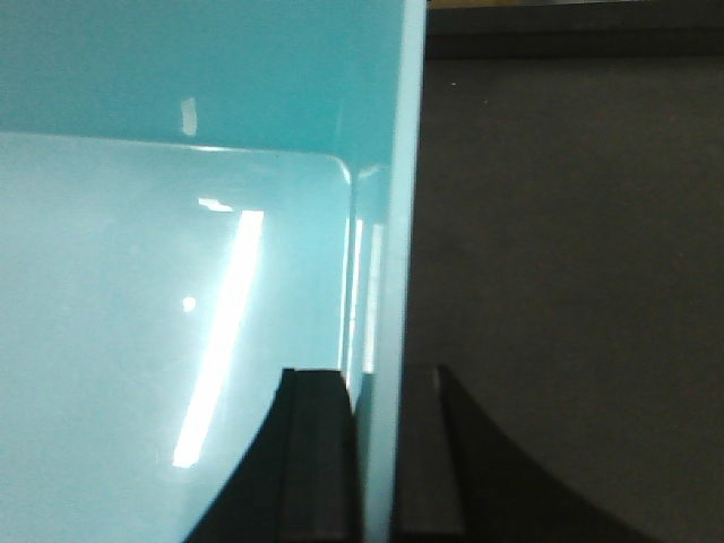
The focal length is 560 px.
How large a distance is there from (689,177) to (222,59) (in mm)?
628

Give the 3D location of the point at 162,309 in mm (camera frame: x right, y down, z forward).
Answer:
(-71, 20, 201)

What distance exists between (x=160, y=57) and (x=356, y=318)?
10.8 centimetres

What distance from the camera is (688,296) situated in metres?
0.545

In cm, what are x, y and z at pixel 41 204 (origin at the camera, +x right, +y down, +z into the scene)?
(-12.0, -1.8, 21.2)

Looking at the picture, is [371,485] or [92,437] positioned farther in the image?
[92,437]

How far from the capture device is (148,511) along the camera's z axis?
18.0 cm

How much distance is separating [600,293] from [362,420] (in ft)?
1.708

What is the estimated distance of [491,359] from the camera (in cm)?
52.8

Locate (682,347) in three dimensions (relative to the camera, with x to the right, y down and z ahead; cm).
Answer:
(29.0, 8.6, 51.0)

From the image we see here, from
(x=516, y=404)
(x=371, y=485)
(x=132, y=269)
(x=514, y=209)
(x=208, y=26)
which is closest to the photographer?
(x=371, y=485)

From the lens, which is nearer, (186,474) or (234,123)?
(186,474)

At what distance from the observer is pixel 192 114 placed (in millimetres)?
209

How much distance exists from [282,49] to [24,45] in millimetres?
84

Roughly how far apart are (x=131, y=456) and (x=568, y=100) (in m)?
0.720

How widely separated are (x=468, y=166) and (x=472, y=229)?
10.5 cm

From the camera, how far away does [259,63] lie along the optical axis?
0.184 meters

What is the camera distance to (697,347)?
508 millimetres

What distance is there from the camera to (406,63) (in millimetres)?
108

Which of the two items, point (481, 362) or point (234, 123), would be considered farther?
point (481, 362)

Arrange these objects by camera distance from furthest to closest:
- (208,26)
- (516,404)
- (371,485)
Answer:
(516,404) → (208,26) → (371,485)

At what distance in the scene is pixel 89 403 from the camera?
19.1 cm

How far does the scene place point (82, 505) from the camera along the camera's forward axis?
0.181 m
